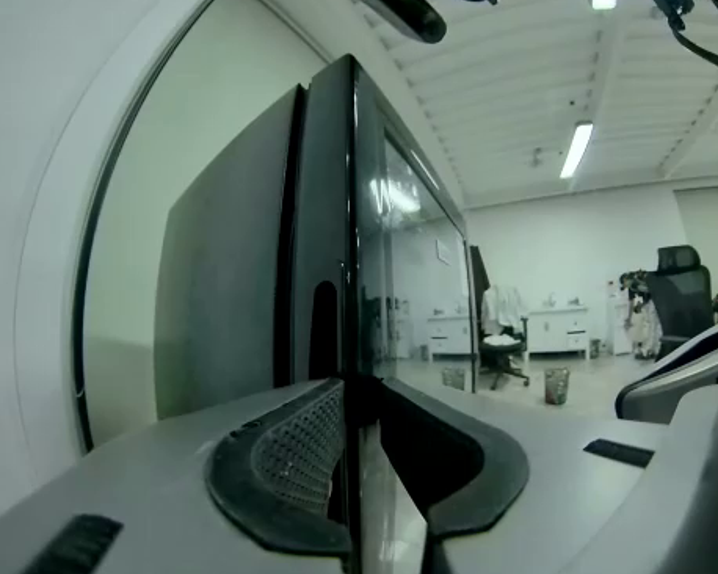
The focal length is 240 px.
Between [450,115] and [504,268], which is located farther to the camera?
[504,268]

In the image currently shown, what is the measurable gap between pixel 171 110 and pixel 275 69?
72.2 cm

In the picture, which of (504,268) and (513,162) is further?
(504,268)

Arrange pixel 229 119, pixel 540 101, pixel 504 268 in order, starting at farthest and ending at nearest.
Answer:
pixel 504 268, pixel 540 101, pixel 229 119

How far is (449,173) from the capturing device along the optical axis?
3466mm

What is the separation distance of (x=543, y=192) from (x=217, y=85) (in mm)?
4989

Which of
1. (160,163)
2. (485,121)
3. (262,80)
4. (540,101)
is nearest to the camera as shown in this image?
(160,163)

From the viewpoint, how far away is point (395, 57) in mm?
1593

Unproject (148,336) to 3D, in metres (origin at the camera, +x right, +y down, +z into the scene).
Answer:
(-0.601, 0.155, 0.543)

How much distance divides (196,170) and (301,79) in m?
1.018

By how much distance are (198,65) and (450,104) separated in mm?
2610

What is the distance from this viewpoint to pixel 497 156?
10.013 ft

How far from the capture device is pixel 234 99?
2.516ft

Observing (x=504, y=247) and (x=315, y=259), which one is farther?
(x=504, y=247)

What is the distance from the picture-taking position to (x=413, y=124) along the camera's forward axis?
2.243 m

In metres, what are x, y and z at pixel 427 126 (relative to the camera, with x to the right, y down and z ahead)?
(0.859, -1.977, 2.488)

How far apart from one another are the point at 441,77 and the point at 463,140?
1182 millimetres

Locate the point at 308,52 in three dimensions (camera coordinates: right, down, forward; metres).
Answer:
(-0.352, -1.617, 1.170)

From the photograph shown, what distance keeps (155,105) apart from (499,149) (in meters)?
3.958

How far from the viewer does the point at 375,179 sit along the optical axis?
119mm

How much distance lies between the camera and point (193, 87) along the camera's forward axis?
60.8 centimetres

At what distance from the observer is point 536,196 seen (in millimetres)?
3586

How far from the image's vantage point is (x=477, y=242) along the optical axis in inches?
161.01
